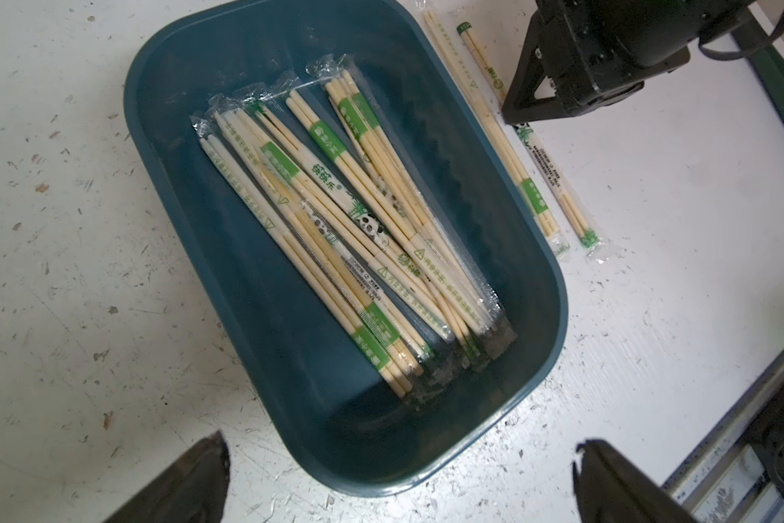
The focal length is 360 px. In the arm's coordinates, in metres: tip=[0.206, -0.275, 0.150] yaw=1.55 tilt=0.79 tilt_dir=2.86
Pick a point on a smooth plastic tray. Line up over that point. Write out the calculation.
Smooth plastic tray: pixel (367, 446)
Going straight down, the gripper lands at: (349, 404)
Offset right in the image ≈ 0.009 m
Offset up in the image ≈ -0.020 m
Image right, in the arm's axes = (cos(yaw), sin(yaw)) = (cos(1.55), sin(1.55)) = (0.021, 1.000)
Image up, in the arm's axes = (-sin(yaw), cos(yaw)) = (-1.000, 0.021)
Move = offset right × image right + offset up × image up = 0.009 × (0.021, 1.000) + (-0.020) × (-1.000, 0.021) = (0.020, 0.009) m
Goal = tip + move = (0.206, -0.275) + (0.020, 0.009) = (0.226, -0.266) m
Distance to move = √(0.020² + 0.009²) = 0.022 m
Lined up before the move (within 0.02 m)? 0.022 ≥ 0.02, so no
